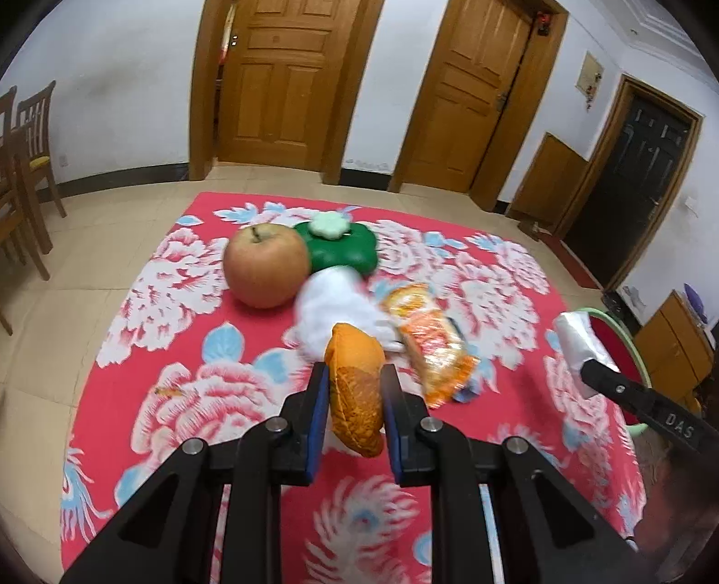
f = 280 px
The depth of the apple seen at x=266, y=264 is 18.9 cm.
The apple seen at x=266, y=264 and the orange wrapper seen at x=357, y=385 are 11.9 cm apart.
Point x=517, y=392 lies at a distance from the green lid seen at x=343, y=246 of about 21.6 cm.
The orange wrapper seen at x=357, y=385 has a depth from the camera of 10.6 cm.
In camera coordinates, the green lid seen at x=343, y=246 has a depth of 26.8 cm.
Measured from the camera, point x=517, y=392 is 21.7 cm away.
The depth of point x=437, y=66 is 127.5 cm.
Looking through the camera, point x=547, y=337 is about 28.6 cm away.
